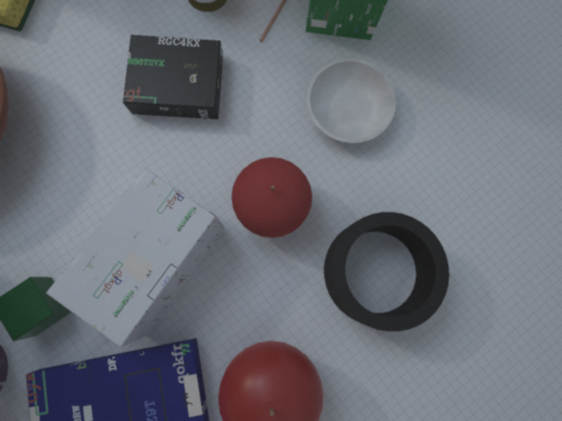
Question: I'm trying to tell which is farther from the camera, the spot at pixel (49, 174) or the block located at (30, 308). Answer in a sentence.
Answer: Given the spot at pixel (49, 174) and the block located at (30, 308), the farther one from the lens is the spot at pixel (49, 174).

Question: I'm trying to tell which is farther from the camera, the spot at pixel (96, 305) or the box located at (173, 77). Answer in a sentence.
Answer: Given the spot at pixel (96, 305) and the box located at (173, 77), the farther one from the lens is the box located at (173, 77).

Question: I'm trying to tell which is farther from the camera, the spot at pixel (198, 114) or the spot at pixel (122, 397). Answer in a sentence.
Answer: Given the spot at pixel (198, 114) and the spot at pixel (122, 397), the farther one from the lens is the spot at pixel (198, 114).

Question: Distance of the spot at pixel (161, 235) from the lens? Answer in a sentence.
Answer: Looking through the camera, the spot at pixel (161, 235) is about 331 mm away.

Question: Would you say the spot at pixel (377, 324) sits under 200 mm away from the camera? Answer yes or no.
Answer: no

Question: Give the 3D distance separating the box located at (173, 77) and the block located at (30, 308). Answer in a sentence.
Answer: The distance separating the box located at (173, 77) and the block located at (30, 308) is roughly 235 mm.

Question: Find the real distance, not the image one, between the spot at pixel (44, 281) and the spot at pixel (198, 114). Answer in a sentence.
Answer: Taking depth into account, the spot at pixel (44, 281) and the spot at pixel (198, 114) are 204 mm apart.

